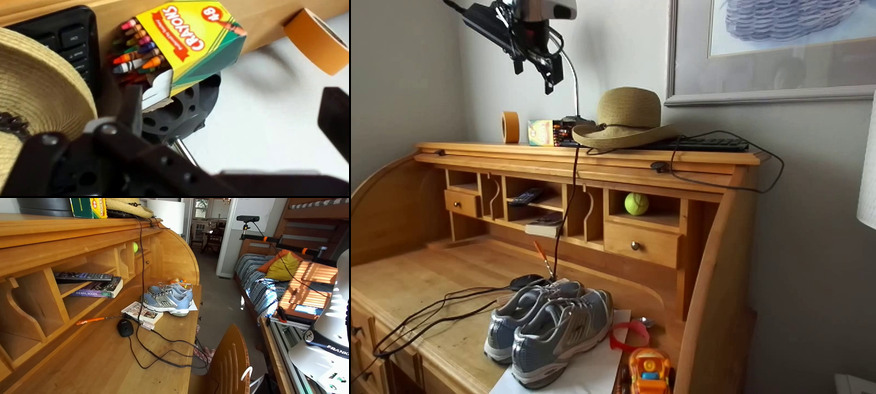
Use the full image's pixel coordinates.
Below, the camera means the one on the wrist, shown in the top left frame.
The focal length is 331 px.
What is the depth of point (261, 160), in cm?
53.0
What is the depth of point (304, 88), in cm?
64.9
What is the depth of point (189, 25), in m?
0.329
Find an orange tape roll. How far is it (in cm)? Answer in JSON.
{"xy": [320, 42], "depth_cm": 54.4}
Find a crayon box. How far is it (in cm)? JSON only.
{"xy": [186, 38], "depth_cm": 32.0}
